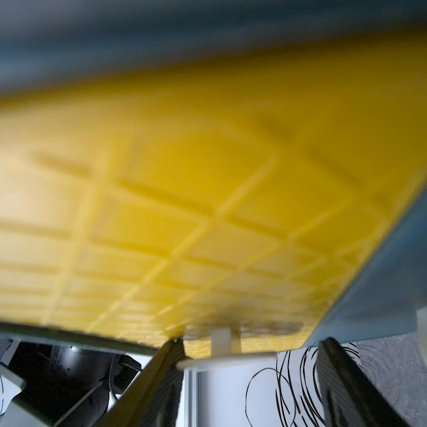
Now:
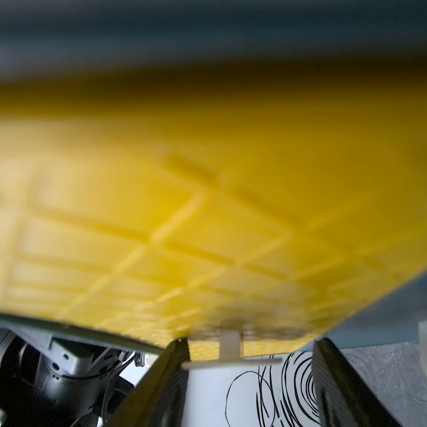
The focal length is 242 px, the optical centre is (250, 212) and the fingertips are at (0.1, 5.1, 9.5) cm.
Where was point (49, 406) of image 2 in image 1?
[64, 375]
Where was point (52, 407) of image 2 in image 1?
[66, 376]
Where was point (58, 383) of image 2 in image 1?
[73, 351]
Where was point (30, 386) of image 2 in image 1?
[46, 358]
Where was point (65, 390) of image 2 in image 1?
[79, 358]
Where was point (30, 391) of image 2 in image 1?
[46, 363]
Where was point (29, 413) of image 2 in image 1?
[44, 386]
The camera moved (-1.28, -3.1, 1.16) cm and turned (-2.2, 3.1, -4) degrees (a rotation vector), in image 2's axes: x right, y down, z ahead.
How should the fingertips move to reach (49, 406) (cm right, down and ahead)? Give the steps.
Match in image 1: (64, 375)
Lens distortion: small
Without the rotation = (64, 375) rotated by (2.2, -3.1, 4) degrees = (36, 355)
Disparity in y = 355 - 406 = -51 px
Pixels from centre = 355 - 212 = 143 px
Depth = (focal length * move down - pixels from centre * move ahead) / disparity = (242 * (-3.1) - 143 * 1.16) / (-51) = (-750.2 - 165.88) / (-51) = -916.08 / (-51) = 18.0 cm
Right of the camera ~ -15.0 cm
Down from the camera ~ 13.5 cm
From the fingertips = (right, down, depth) - fingertips = (-15.0, 13.5, 18.0) - (0.1, 5.1, 9.5) = (-15.1, 8.4, 8.5) cm
If I closed now, would that point be between the fingertips? no
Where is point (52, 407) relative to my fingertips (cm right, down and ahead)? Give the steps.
Match in image 1: (66, 376)
Lens distortion: small
Without the rotation = (66, 376) rotated by (2.2, -3.1, 4) degrees = (38, 356)
Disparity in y = 356 - 407 = -51 px
Pixels from centre = 356 - 212 = 144 px
Depth = (focal length * move down - pixels from centre * move ahead) / disparity = (242 * (-3.1) - 144 * 1.16) / (-51) = (-750.2 - 167.04) / (-51) = -917.24 / (-51) = 18.0 cm
Right of the camera ~ -14.8 cm
Down from the camera ~ 13.5 cm
From the fingertips = (right, down, depth) - fingertips = (-14.8, 13.5, 18.0) - (0.1, 5.1, 9.5) = (-14.9, 8.4, 8.5) cm
If I closed now, would that point be between the fingertips? no
